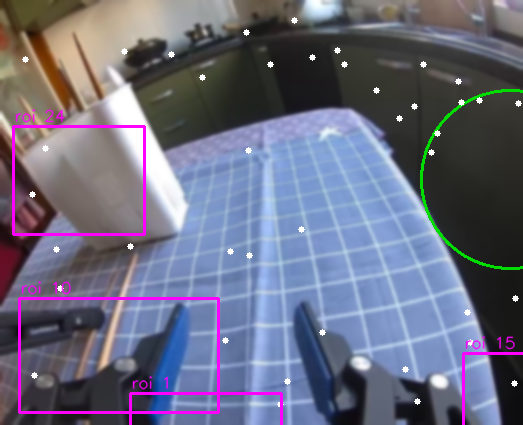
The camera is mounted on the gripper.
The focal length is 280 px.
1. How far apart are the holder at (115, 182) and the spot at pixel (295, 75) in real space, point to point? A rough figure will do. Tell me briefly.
About 120 cm.
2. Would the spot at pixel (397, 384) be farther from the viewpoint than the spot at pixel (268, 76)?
No.
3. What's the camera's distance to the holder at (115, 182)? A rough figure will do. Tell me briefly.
23 cm, roughly.
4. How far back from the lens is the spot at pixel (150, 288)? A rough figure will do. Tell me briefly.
Close to 23 cm.
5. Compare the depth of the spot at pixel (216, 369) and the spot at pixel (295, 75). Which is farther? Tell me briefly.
The spot at pixel (295, 75) is the more distant one.
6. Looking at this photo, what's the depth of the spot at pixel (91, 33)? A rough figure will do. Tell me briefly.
Around 148 cm.
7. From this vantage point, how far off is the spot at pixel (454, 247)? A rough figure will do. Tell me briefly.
70 cm or so.
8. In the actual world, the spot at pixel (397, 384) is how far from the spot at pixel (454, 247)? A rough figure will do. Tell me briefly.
Around 84 cm, point to point.
